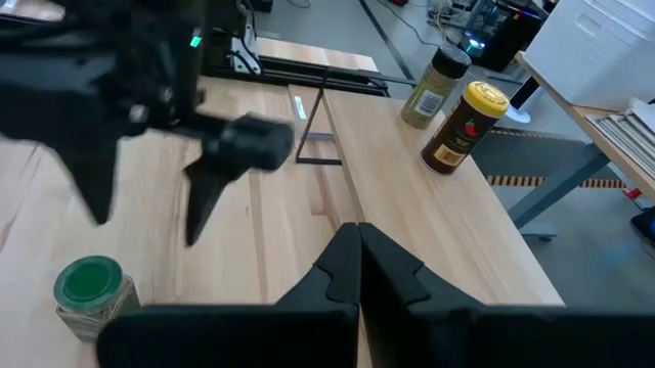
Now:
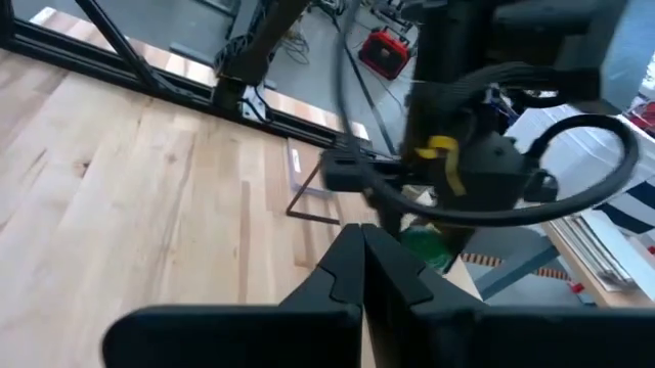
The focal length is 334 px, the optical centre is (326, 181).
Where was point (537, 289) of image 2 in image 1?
[587, 202]
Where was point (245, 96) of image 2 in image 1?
[234, 49]
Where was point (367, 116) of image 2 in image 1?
[380, 49]
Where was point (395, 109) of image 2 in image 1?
[411, 38]
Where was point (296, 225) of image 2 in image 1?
[308, 172]
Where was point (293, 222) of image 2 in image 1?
[304, 169]
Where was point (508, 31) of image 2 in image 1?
moved
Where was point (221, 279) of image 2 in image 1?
[236, 239]
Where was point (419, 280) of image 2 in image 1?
on the gripper
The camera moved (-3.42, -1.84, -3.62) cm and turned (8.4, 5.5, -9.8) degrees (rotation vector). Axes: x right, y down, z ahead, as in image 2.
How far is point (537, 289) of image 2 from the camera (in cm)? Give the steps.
In image 1: (587, 202)
Lens distortion: small
Corrected for the turn = (587, 202) rotated by (-8.4, -5.5, 9.8) degrees = (534, 289)
Shift in x = 534 - 537 = -3 px, too small to triangulate
Estimated depth ~ 243.6 cm
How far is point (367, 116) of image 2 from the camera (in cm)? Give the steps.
In image 1: (380, 49)
Lens distortion: small
Corrected for the turn = (380, 49) rotated by (-8.4, -5.5, 9.8) degrees = (362, 112)
Shift in x = 362 - 367 = -5 px, too small to triangulate
Estimated depth ~ 304.9 cm
